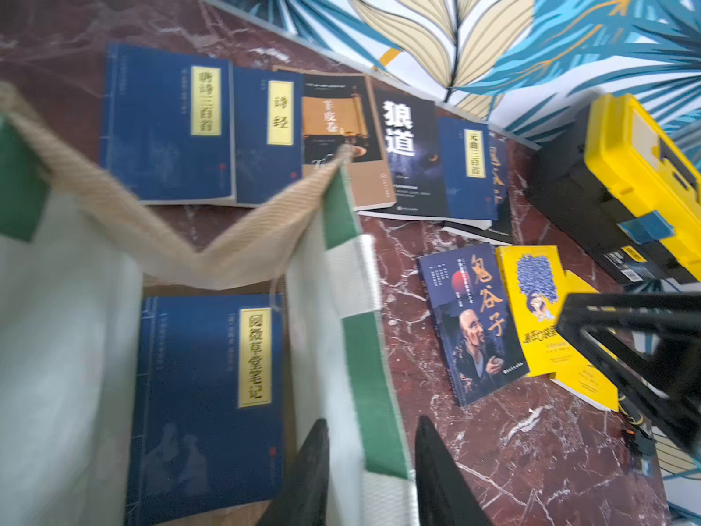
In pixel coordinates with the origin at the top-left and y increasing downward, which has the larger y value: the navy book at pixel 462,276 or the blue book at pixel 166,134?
the navy book
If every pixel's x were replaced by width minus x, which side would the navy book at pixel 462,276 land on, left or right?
left
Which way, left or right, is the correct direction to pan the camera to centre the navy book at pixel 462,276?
right
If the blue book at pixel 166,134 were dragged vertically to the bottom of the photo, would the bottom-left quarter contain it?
yes
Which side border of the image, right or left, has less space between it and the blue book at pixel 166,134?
left
